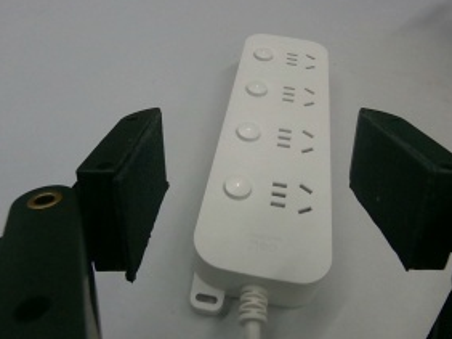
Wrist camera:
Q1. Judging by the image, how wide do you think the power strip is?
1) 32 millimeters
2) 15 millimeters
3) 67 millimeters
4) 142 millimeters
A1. 3

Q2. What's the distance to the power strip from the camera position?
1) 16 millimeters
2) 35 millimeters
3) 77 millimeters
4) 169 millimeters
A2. 4

